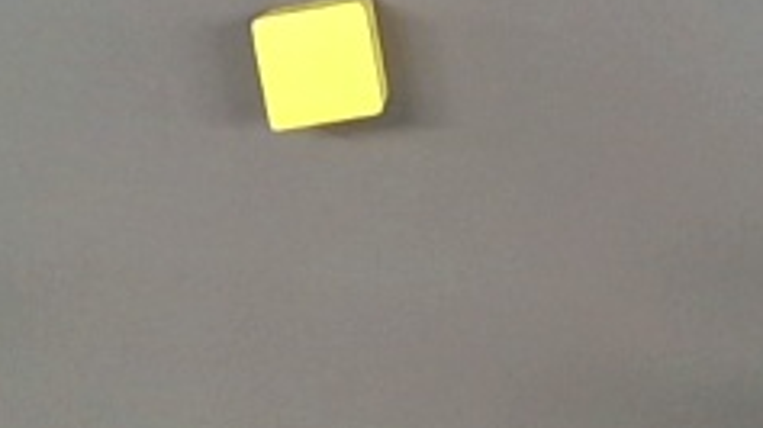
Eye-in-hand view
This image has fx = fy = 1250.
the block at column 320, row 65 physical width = 5 cm
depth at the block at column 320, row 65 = 53 cm
